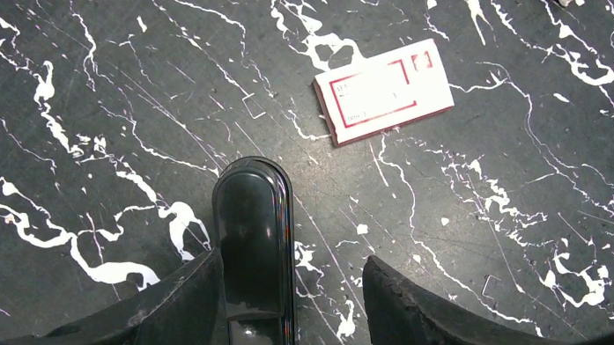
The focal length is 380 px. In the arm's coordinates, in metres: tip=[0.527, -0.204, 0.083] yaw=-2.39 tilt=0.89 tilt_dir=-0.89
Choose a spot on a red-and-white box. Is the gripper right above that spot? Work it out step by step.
Red-and-white box: pixel (388, 90)
Going straight down, the gripper lands at: (287, 258)
Gap right in the picture ≈ 0.058 m
Gap up in the picture ≈ 0.085 m
Picture right, in the arm's axes = (cos(yaw), sin(yaw)) = (cos(-2.39), sin(-2.39)) = (-0.731, -0.683)
Picture up, in the arm's axes = (-sin(yaw), cos(yaw)) = (0.683, -0.731)
Move = gap right · picture right + gap up · picture up = 0.058 · (-0.731, -0.683) + 0.085 · (0.683, -0.731) = (0.016, -0.102) m
Target = tip + move = (0.527, -0.204) + (0.016, -0.102) = (0.543, -0.306) m
Length of the move = √(0.016² + (-0.102)²) = 0.103 m
Lined up (within 0.02 m)? 0.103 ≥ 0.02, so no
